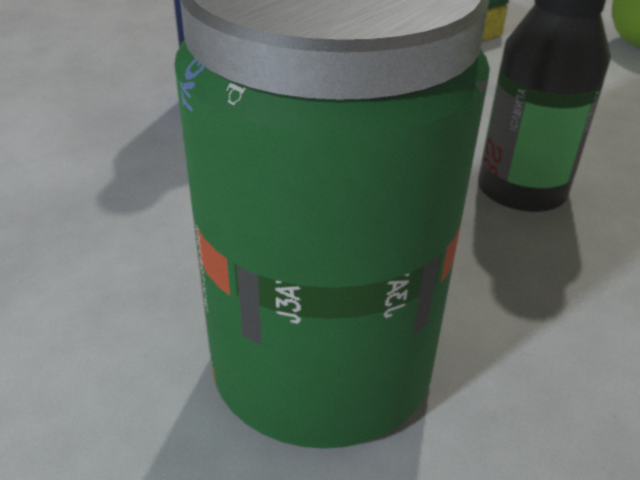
- Depth reading at the surface at (325, 135) (millimeters)?
- 153mm
- Depth reading at the surface at (206, 273) (millimeters)?
- 208mm
- Depth reading at the jar at (328, 200) (millimeters)?
- 164mm
- Depth reading at the surface at (183, 378) (millimeters)?
- 259mm
- Depth reading at the surface at (553, 45) (millimeters)?
- 297mm
- Depth reading at the surface at (355, 55) (millimeters)?
- 145mm
- What's the range from the camera to the surface at (340, 2) (millimeters)?
- 161mm
